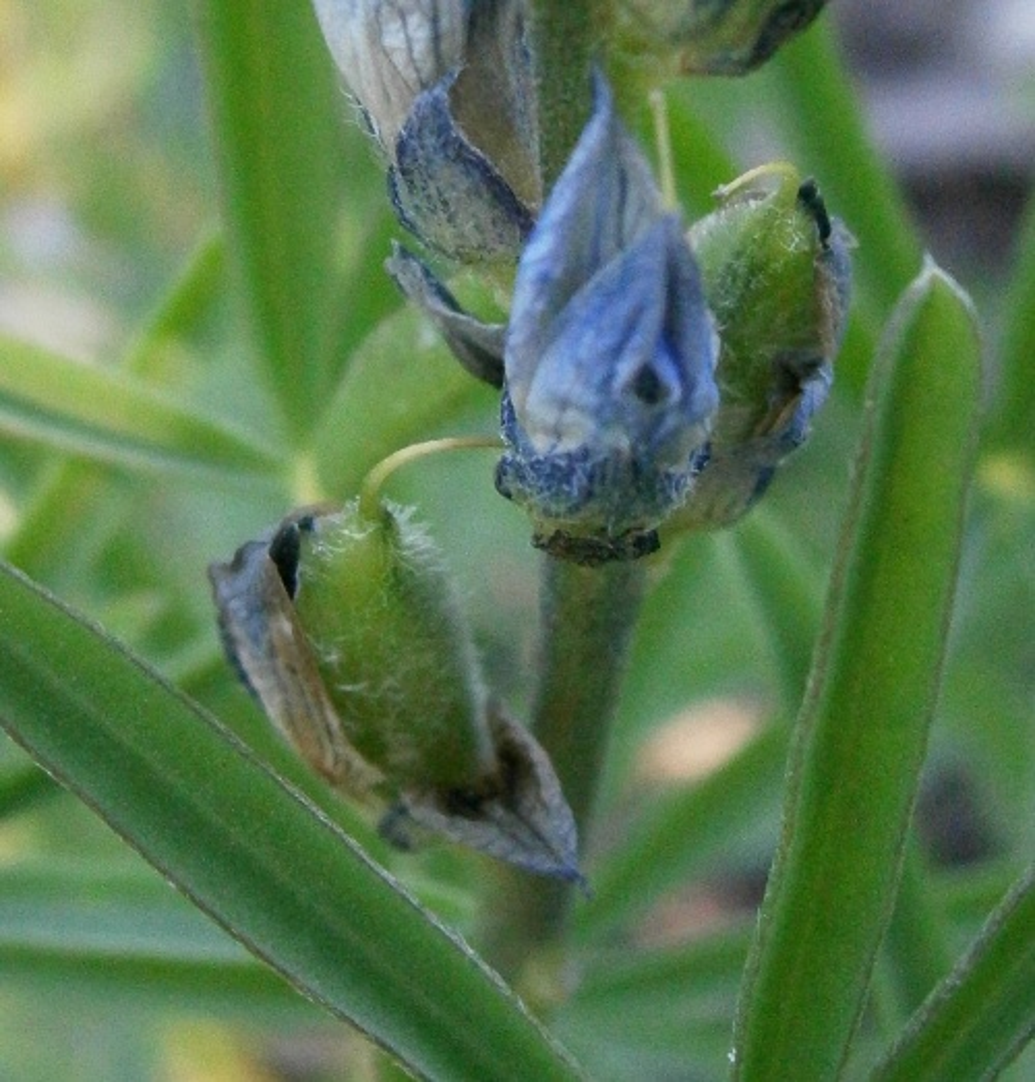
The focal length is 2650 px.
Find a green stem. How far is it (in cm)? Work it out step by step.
Pixel: (570, 735)
Edge pixels: (528, 992), (607, 565)
Apparent size = sqrt((607 - 528)^2 + (992 - 565)^2) = 434 px
Physical size: about 1.2 cm
Distance = focal length * physical size / apparent size = 2650 * 1.2 / 434 = 7.3 cm
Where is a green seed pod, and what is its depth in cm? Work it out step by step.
Pixel: (388, 683)
Edge pixels: (268, 538), (553, 874)
Apparent size = sqrt((553 - 268)^2 + (874 - 538)^2) = 441 px
Physical size: about 1.2 cm
Distance = focal length * physical size / apparent size = 2650 * 1.2 / 441 = 7.2 cm
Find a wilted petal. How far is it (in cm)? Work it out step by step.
Pixel: (605, 358)
Edge pixels: (597, 561), (601, 81)
Apparent size = sqrt((601 - 597)^2 + (561 - 81)^2) = 480 px
Physical size: about 1.1 cm
Distance = focal length * physical size / apparent size = 2650 * 1.1 / 480 = 6.1 cm
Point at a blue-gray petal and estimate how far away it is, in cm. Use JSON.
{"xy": [578, 234], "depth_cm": 6.1}
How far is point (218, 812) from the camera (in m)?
0.068
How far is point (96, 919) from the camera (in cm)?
9.4
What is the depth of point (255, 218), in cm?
9.8
